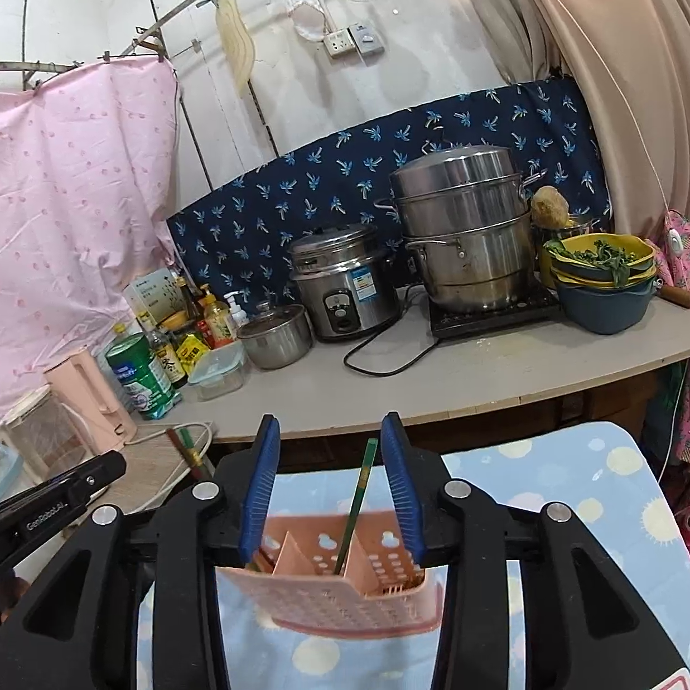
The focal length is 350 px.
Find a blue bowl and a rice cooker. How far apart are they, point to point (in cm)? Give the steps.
Blue bowl: at (599, 310), depth ≈ 47.1 cm
Rice cooker: at (342, 275), depth ≈ 77.2 cm
Offset across the image ≈ 45.5 cm
Depth offset = 77.2 − 47.1 = 30.1 cm
Total distance = √(offset across the image² + depth offset²) = √(45.5² + 30.1²) = 54.6 cm
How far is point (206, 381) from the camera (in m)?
0.775
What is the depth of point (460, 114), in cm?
75.7
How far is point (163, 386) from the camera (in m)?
0.811
